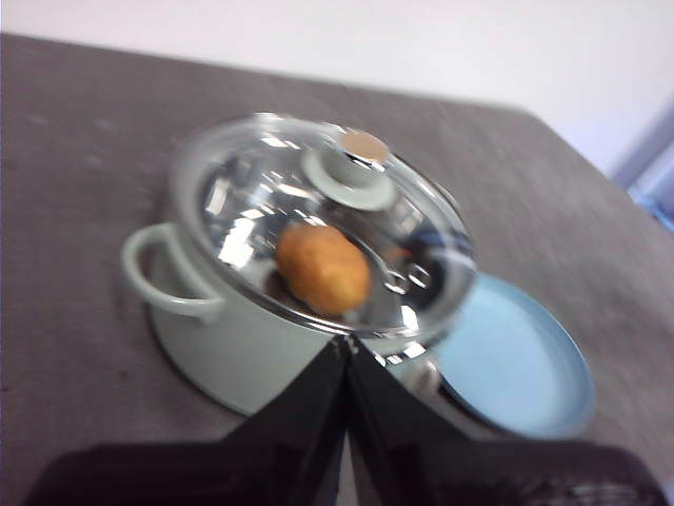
### I'm curious how wide the orange-brown potato at pixel (323, 269) is. [cm] Reply in plain English.
Maybe 6.2cm.

### How far off is the orange-brown potato at pixel (323, 269) from whoever took this picture (cm)? Reply in plain English.
Somewhere near 36.2cm.

### depth from camera for the plate at pixel (511, 364)
[cm] Reply in plain English.
I'd say 50.2cm.

### Measure longest side of the lid at pixel (260, 174). [cm] Reply in plain English.
It comes to about 23.6cm.

